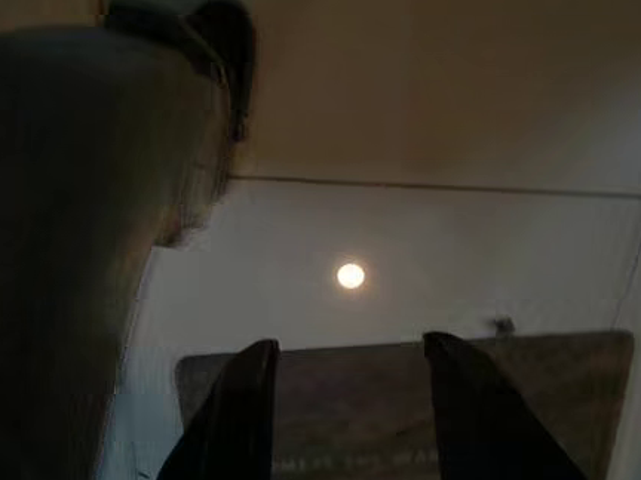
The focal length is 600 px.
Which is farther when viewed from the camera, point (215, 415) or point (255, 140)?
point (255, 140)

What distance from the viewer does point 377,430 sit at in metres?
0.75

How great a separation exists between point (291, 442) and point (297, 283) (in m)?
0.22

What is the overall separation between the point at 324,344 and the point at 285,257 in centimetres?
12.1

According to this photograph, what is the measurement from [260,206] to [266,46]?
6.42 inches

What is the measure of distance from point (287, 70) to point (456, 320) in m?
0.34

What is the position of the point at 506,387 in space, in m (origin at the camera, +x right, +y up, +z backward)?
(0.028, -0.022, -0.090)

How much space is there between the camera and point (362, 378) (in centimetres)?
72.5

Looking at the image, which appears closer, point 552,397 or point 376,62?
point 376,62

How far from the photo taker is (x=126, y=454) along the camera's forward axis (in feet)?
2.46

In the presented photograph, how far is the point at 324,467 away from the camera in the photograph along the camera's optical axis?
30.28 inches

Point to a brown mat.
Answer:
[426, 455]

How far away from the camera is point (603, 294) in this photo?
70.1 cm

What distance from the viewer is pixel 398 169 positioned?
0.64 m

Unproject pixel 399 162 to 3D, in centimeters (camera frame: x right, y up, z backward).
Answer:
(8.3, 8.2, -63.3)

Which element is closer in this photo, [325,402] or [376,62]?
[376,62]

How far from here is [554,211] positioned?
663 mm

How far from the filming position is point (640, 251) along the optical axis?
0.69 m
